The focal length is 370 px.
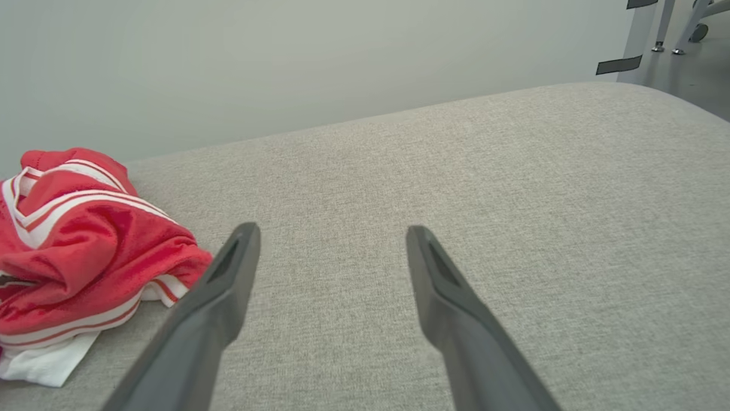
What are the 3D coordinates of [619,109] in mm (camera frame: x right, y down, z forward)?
(225, -85, 350)

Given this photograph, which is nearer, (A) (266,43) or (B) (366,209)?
(B) (366,209)

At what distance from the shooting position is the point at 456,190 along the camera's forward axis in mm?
269

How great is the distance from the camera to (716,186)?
0.25m

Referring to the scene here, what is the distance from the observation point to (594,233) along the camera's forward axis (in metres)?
0.23

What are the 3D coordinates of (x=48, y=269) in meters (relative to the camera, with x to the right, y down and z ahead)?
(-0.148, 0.030, 0.154)

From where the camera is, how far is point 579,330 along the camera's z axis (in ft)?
0.59

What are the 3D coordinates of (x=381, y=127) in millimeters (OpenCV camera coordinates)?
(16, -79, 378)

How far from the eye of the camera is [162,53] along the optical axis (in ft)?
1.72

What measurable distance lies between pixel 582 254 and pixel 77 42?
68.2 centimetres

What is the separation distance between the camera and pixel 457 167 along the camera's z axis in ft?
0.96

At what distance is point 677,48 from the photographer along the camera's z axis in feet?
4.74

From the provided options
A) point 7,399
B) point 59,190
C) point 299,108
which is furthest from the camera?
point 299,108

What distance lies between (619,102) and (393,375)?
1.122 feet

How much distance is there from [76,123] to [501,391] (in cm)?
75.7

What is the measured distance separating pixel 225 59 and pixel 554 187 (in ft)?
1.59

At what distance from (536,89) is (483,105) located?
74 millimetres

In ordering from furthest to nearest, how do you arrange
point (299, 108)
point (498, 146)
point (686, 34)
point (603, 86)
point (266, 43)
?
point (686, 34), point (299, 108), point (266, 43), point (603, 86), point (498, 146)

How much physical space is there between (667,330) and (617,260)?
0.141ft

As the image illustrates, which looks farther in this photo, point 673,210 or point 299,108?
point 299,108

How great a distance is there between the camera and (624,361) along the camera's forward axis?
0.549 feet

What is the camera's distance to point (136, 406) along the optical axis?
2.06 inches

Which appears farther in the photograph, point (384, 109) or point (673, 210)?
point (384, 109)
